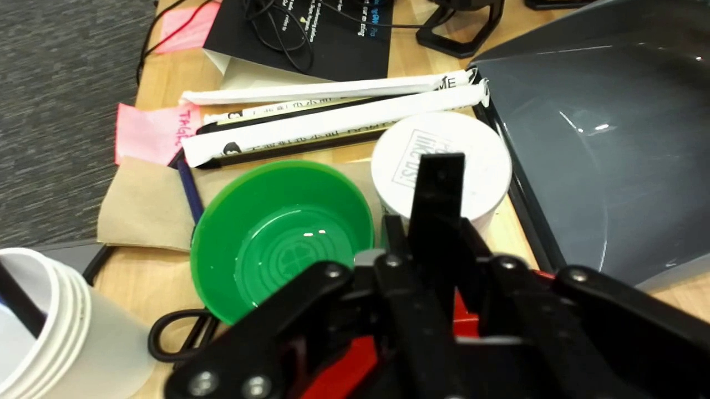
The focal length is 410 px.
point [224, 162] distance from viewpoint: 13.9 in
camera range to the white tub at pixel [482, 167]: 9.1 in
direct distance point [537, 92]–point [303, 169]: 8.4 in
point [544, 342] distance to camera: 3.4 in
